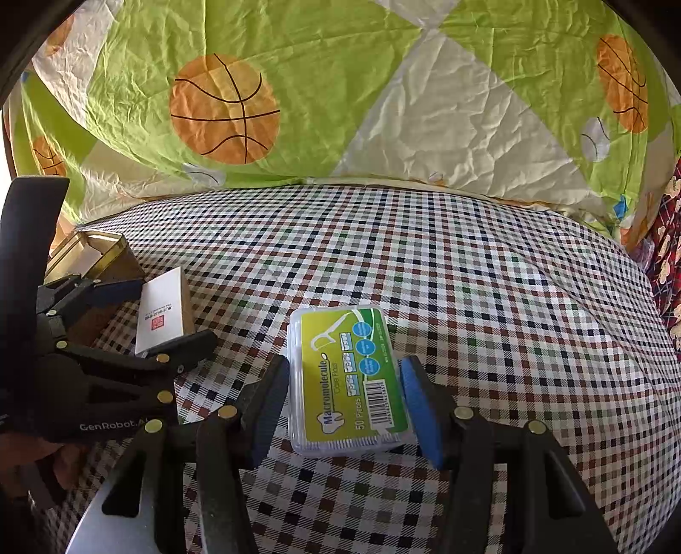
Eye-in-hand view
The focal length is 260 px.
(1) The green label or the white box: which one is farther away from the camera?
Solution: The white box
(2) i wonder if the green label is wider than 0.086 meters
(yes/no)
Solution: No
